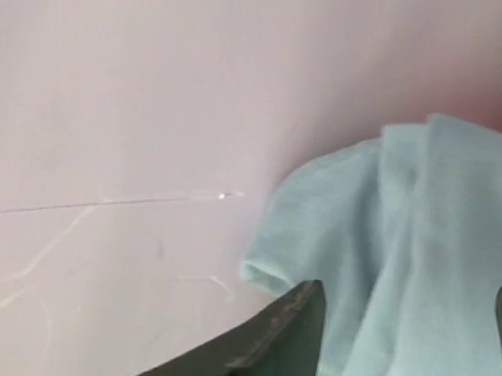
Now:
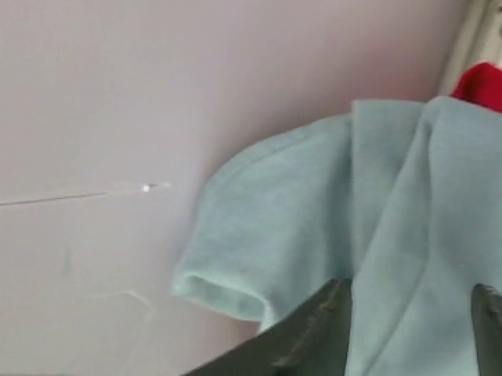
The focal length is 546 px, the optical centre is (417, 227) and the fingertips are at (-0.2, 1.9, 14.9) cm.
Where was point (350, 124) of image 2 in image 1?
[379, 146]
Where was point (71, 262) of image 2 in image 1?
[163, 252]
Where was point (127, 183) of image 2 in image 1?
[207, 190]
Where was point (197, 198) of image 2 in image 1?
[267, 202]
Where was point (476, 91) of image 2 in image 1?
out of view
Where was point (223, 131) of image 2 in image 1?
[299, 142]
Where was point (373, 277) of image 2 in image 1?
[392, 276]
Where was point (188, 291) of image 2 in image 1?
[252, 278]
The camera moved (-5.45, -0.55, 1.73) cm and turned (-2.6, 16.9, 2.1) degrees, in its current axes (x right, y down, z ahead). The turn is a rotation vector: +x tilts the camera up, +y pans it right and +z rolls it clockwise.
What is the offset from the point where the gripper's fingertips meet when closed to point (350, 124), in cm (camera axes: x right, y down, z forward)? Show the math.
Match in image 1: (379, 146)
Lens distortion: small
Corrected for the turn = (379, 146) rotated by (2.6, -16.9, -2.1) degrees = (204, 118)
Parallax in x = 204 - 350 = -146 px
Pixels from centre = 204 - 417 = -213 px
Depth = (focal length × move right - pixels from centre × move ahead) / parallax = (546 × (-5.45) - (-213) × 1.73) / (-146) = (-2975.7 - (-368.49)) / (-146) = -2607.21 / (-146) = 17.9 cm
Right of the camera = (x - centre x) × depth / focal length = (350 - 417) × 17.9 / 546 = -2.2 cm
Down from the camera = (y - centre y) × depth / focal length = (124 - 227) × 17.9 / 546 = -3.4 cm
Offset = (right, down, depth) - fingertips = (-2.2, -3.4, 17.9) - (-0.2, 1.9, 14.9) = (-2.0, -5.3, 3.0) cm
Between the fingers? no
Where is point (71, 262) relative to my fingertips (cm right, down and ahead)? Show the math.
Match in image 1: (163, 252)
Lens distortion: small
Corrected for the turn = (163, 252) rotated by (2.6, -16.9, -2.1) degrees = (-70, 244)
Parallax in x = -70 - 71 = -141 px
Pixels from centre = -70 - 417 = -487 px
Depth = (focal length × move right - pixels from centre × move ahead) / parallax = (546 × (-5.45) - (-487) × 1.73) / (-141) = (-2975.7 - (-842.51)) / (-141) = -2133.19 / (-141) = 15.1 cm
Right of the camera ≈ -9.7 cm
Down from the camera ≈ 1.0 cm
Offset = (right, down, depth) - fingertips = (-9.7, 1.0, 15.1) - (-0.2, 1.9, 14.9) = (-9.5, -0.9, 0.2) cm
Between the fingers? no
